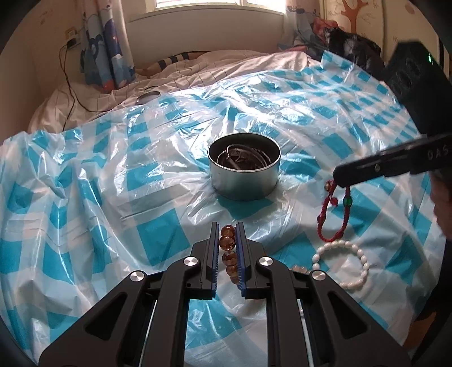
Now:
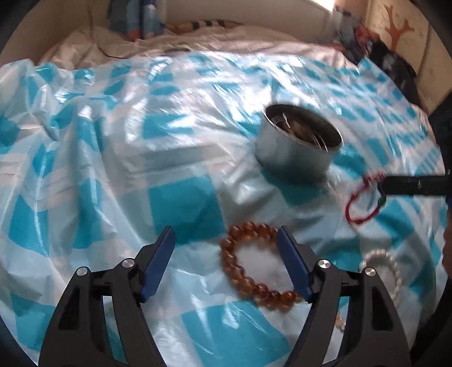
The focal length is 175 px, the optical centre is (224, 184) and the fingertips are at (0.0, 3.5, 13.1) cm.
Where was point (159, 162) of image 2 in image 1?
[140, 206]
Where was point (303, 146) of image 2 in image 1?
[240, 172]
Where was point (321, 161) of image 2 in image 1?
[263, 178]
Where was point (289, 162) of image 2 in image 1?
[236, 186]
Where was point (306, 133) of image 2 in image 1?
[252, 155]
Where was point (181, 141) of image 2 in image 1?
[153, 187]
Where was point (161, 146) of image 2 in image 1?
[140, 194]
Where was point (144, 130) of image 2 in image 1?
[127, 183]
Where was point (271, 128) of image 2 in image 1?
[213, 164]
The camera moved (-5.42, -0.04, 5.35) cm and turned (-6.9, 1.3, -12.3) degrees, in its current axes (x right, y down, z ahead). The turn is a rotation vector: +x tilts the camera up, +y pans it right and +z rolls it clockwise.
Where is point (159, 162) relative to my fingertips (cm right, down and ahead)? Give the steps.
Same point in image 1: (140, 206)
Lens distortion: too large to triangulate
Depth ≈ 15.1 cm
Right of the camera ≈ -6.0 cm
Down from the camera ≈ -2.0 cm
From the fingertips = (right, down, depth) − fingertips = (-6.0, -2.0, 15.1) − (0.0, 3.5, 13.1) = (-6.0, -5.5, 2.0) cm
Between the fingers? no
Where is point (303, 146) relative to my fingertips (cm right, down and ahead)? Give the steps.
Same point in image 1: (240, 172)
Lens distortion: too large to triangulate
Depth ≈ 13.8 cm
Right of the camera ≈ 6.8 cm
Down from the camera ≈ -3.3 cm
From the fingertips = (right, down, depth) − fingertips = (6.8, -3.3, 13.8) − (0.0, 3.5, 13.1) = (6.8, -6.8, 0.7) cm
Between the fingers? no
